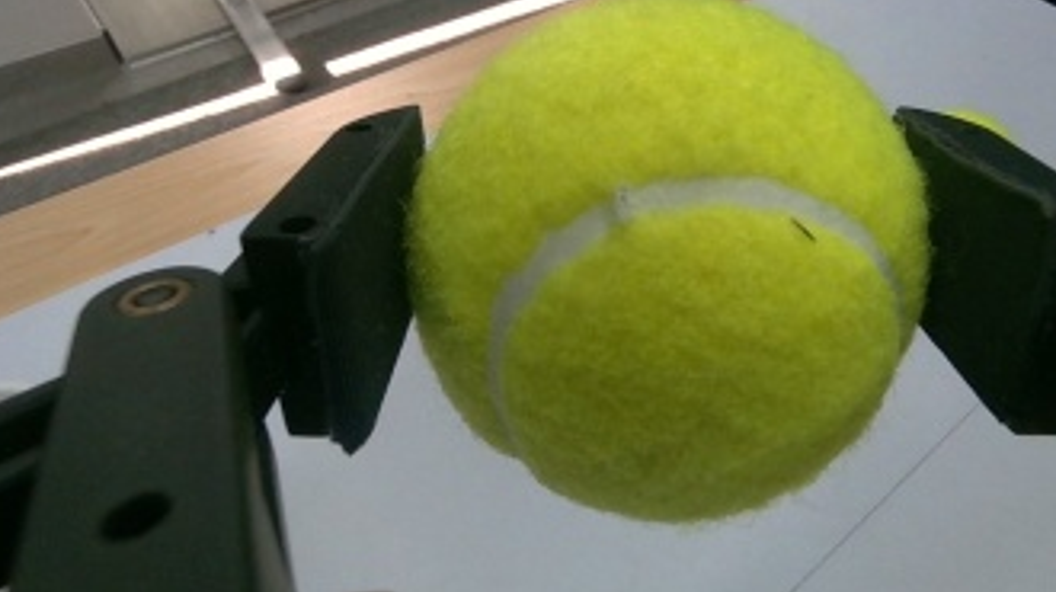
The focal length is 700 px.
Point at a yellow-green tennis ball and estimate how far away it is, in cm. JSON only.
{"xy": [670, 216], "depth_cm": 7.3}
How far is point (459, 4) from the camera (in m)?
1.747
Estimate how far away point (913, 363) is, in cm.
31.7
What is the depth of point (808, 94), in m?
0.083
